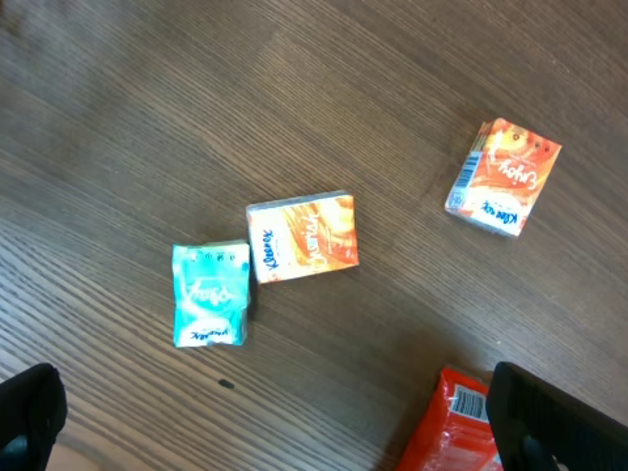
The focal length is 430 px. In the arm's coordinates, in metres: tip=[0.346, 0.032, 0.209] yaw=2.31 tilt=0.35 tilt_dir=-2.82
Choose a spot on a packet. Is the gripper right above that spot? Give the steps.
Packet: at (211, 267)
Spot straight below the gripper: (234, 248)
Gap right in the picture ~ -0.015 m
Gap up in the picture ~ -0.012 m
Picture right, in the arm's axes = (cos(yaw), sin(yaw)) = (cos(2.31), sin(2.31)) = (-0.674, 0.739)
Picture up, in the arm's axes = (-sin(yaw), cos(yaw)) = (-0.739, -0.674)
Move = gap right * picture right + gap up * picture up = -0.015 * (-0.674, 0.739) + (-0.012) * (-0.739, -0.674) = (0.019, -0.003) m
New position = tip + move = (0.346, 0.032) + (0.019, -0.003) = (0.365, 0.029) m
Distance to move = sqrt(0.019**2 + (-0.003)**2) = 0.019 m
Lined up (within 0.02 m)? 0.019 < 0.02, so yes
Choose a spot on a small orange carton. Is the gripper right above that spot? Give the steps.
Small orange carton: at (509, 161)
Spot straight below the gripper: (234, 248)
Gap right in the picture ~ 0.194 m
Gap up in the picture ~ 0.059 m
Picture right, in the arm's axes = (cos(yaw), sin(yaw)) = (cos(2.31), sin(2.31)) = (-0.674, 0.739)
Picture up, in the arm's axes = (-sin(yaw), cos(yaw)) = (-0.739, -0.674)
Move = gap right * picture right + gap up * picture up = 0.194 * (-0.674, 0.739) + 0.059 * (-0.739, -0.674) = (-0.174, 0.104) m
New position = tip + move = (0.346, 0.032) + (-0.174, 0.104) = (0.172, 0.136) m
Distance to move = sqrt((-0.174)**2 + 0.104**2) = 0.203 m
Lined up (within 0.02 m)? 0.203 >= 0.02, so no
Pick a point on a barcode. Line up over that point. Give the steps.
Barcode: at (469, 401)
Spot straight below the gripper: (234, 248)
Gap right in the picture ~ 0.180 m
Gap up in the picture ~ -0.125 m
Picture right, in the arm's axes = (cos(yaw), sin(yaw)) = (cos(2.31), sin(2.31)) = (-0.674, 0.739)
Picture up, in the arm's axes = (-sin(yaw), cos(yaw)) = (-0.739, -0.674)
Move = gap right * picture right + gap up * picture up = 0.180 * (-0.674, 0.739) + (-0.125) * (-0.739, -0.674) = (-0.029, 0.217) m
New position = tip + move = (0.346, 0.032) + (-0.029, 0.217) = (0.317, 0.249) m
Distance to move = sqrt((-0.029)**2 + 0.217**2) = 0.219 m
Lined up before moving (within 0.02 m)? 0.219 >= 0.02, so no
